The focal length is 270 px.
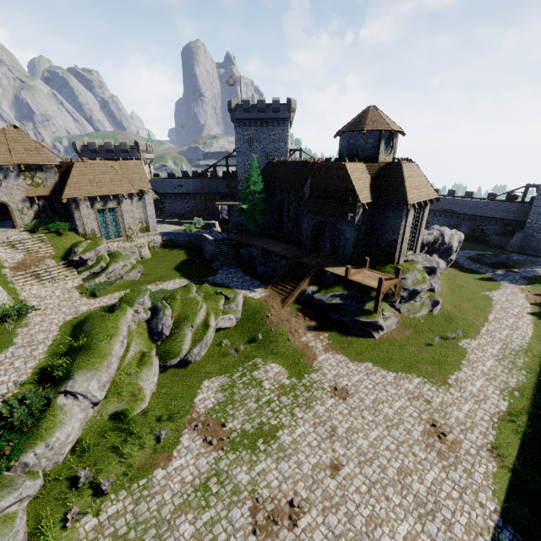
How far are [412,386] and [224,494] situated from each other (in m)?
12.5

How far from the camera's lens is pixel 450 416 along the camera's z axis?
15297 mm

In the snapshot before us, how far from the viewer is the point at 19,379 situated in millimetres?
14234

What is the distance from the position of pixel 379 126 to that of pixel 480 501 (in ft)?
86.8

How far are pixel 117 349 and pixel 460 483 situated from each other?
61.0 feet

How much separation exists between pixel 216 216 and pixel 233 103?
20195 millimetres

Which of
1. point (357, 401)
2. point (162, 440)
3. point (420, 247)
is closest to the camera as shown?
point (162, 440)

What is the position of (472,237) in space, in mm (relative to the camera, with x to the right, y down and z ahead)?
(37328, -6001, 49875)

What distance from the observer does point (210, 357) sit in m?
19.7

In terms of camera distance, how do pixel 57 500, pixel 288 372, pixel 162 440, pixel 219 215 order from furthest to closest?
pixel 219 215, pixel 288 372, pixel 162 440, pixel 57 500

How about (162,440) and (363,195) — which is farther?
(363,195)

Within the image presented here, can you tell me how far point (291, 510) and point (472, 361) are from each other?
16370mm

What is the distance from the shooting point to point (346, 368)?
740 inches

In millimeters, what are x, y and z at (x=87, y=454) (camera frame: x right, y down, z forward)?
(-8658, 8698, 12797)

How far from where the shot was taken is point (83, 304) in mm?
21531

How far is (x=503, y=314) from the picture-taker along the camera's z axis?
25234 mm

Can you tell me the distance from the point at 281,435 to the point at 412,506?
20.5 feet

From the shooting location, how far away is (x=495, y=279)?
1303 inches

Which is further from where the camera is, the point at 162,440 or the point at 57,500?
the point at 162,440

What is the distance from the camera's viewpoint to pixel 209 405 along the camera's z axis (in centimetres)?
1598

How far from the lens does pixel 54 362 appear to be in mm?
14523

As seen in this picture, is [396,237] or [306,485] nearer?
[306,485]

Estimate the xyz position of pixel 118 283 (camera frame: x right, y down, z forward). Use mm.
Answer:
(-14181, 1225, 25281)
